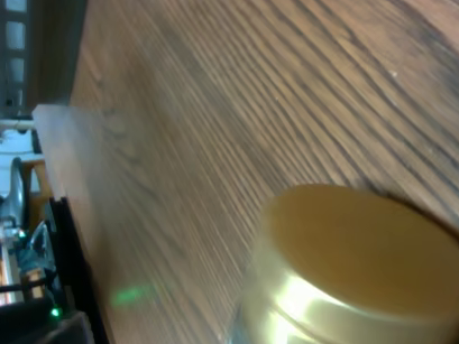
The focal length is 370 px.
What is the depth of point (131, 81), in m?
0.248
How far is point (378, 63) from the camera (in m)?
0.105
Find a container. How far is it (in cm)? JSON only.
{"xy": [361, 299], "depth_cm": 7.1}
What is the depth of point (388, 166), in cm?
10.5
